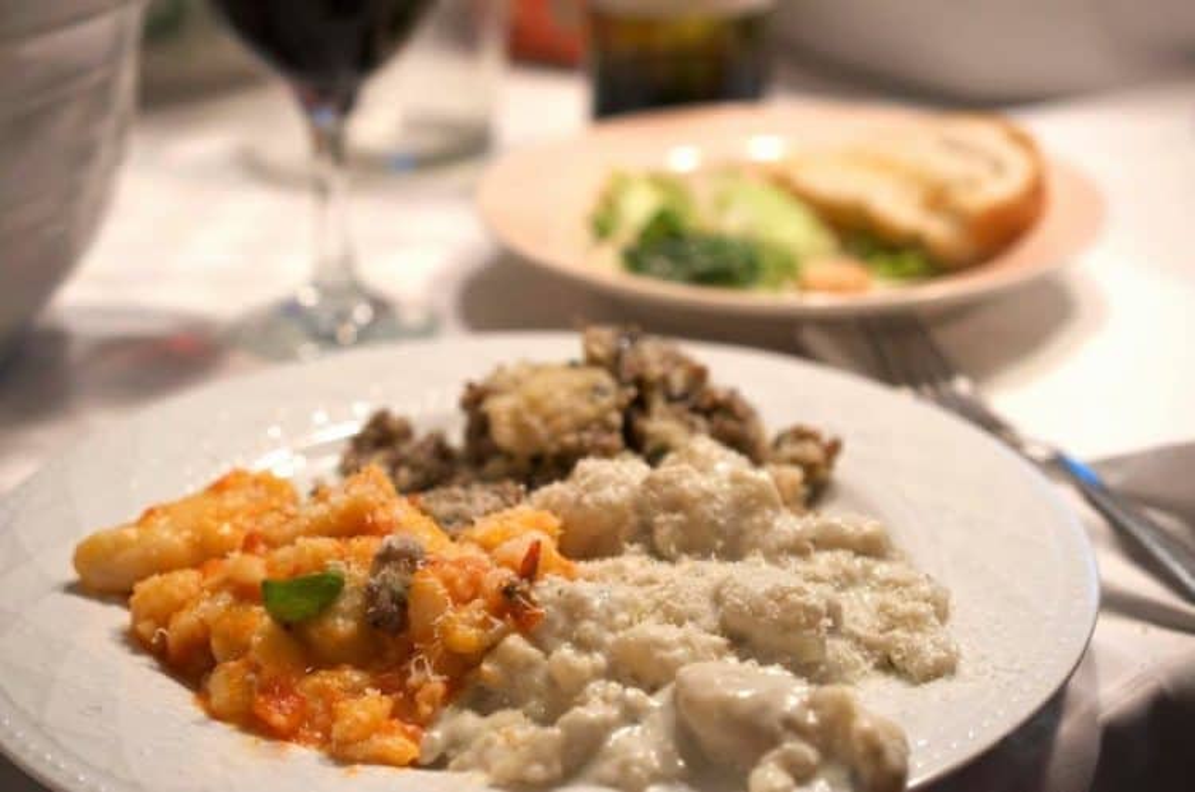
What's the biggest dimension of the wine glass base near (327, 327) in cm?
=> about 7.3 centimetres
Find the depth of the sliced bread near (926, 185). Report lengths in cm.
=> about 91.0 centimetres
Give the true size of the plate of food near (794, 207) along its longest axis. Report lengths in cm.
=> about 23.5 centimetres
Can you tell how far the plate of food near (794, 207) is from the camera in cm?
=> about 90.2 centimetres
